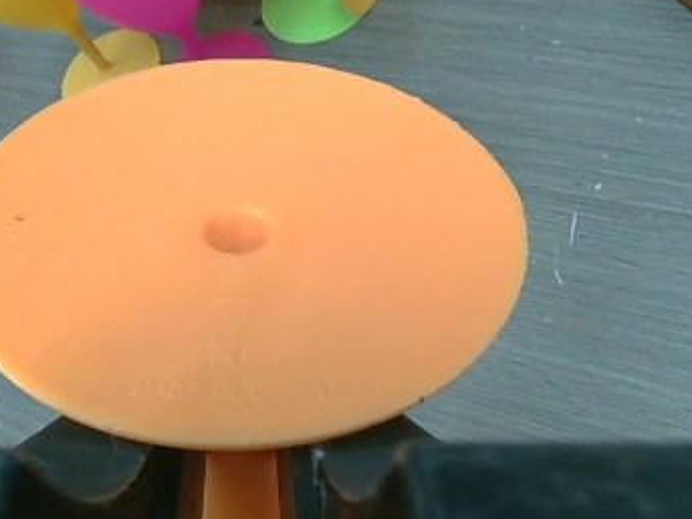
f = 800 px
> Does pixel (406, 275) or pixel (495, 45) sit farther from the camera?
Pixel (495, 45)
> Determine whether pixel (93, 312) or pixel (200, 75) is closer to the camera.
Pixel (93, 312)
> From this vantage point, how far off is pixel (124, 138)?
11.4 cm
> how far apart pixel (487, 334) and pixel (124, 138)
5.9 cm
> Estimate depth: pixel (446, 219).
10.6 cm
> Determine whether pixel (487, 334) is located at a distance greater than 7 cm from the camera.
Yes
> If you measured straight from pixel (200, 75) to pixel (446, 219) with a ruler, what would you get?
4.9 cm
